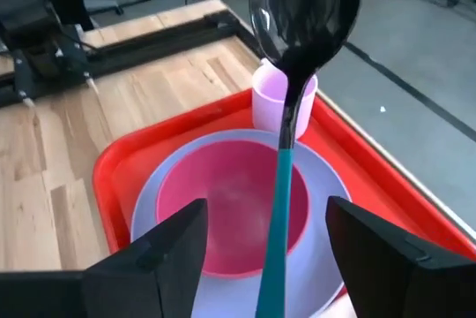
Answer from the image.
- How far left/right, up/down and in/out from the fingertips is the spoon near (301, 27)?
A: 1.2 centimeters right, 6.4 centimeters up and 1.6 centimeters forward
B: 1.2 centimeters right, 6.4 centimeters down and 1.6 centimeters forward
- A
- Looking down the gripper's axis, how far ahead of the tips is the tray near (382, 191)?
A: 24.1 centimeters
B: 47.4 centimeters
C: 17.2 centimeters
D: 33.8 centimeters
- A
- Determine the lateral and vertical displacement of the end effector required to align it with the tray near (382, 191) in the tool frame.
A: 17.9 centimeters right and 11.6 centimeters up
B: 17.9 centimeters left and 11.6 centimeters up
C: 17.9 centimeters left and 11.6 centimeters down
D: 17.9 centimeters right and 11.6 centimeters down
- D
